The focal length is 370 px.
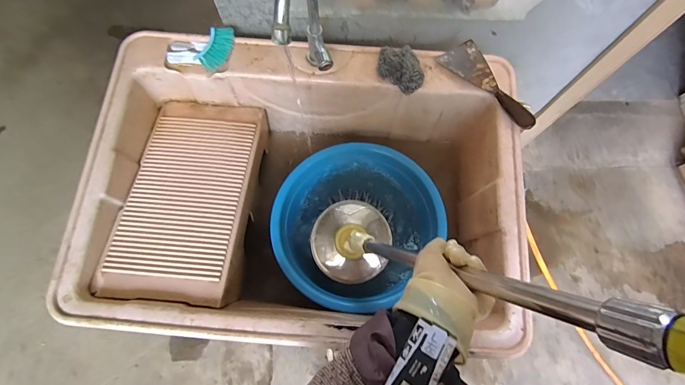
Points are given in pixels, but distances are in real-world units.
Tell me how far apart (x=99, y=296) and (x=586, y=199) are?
5.441 feet

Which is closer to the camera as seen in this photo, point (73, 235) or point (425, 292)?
point (425, 292)

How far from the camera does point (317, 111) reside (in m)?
0.801

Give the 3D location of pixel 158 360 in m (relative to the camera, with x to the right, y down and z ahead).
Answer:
(-0.657, 0.602, 1.312)

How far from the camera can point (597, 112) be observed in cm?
153.9

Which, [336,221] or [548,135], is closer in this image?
[336,221]

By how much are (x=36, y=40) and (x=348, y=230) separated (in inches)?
67.89

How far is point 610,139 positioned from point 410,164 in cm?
125.2

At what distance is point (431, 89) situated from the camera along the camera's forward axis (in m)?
0.718

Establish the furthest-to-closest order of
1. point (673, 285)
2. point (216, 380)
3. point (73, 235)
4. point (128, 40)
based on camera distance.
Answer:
1. point (673, 285)
2. point (216, 380)
3. point (128, 40)
4. point (73, 235)

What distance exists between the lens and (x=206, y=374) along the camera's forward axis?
129.6 centimetres

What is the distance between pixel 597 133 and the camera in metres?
1.540

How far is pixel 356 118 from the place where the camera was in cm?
84.0

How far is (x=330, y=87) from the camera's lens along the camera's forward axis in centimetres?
72.2

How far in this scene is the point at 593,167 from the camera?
1.525 meters

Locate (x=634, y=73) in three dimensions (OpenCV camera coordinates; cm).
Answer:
(123.2, -50.2, 154.7)

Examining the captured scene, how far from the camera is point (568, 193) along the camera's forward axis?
1504 millimetres

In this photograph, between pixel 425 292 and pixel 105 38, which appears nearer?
pixel 425 292

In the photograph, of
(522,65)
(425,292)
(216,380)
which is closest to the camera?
(425,292)

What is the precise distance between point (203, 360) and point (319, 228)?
898 mm

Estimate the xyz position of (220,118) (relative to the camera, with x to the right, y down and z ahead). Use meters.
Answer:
(-0.267, -0.162, 0.799)

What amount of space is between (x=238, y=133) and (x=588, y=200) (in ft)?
4.650

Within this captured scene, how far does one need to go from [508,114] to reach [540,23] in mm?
243
